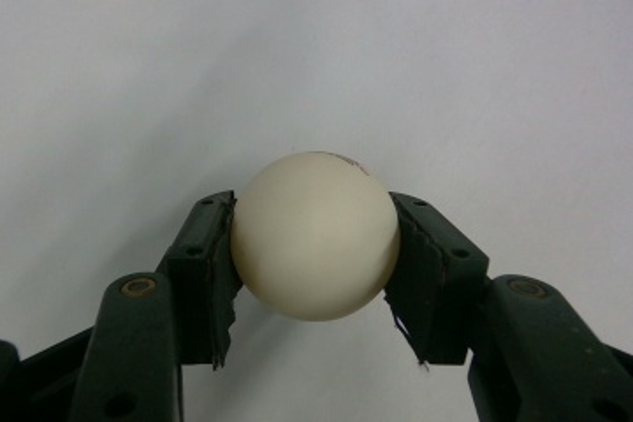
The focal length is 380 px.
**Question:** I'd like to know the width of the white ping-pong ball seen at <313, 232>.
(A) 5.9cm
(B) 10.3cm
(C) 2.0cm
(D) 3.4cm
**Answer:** (D) 3.4cm

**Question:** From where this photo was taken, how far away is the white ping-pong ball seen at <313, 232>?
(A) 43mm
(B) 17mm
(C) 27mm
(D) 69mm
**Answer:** (D) 69mm

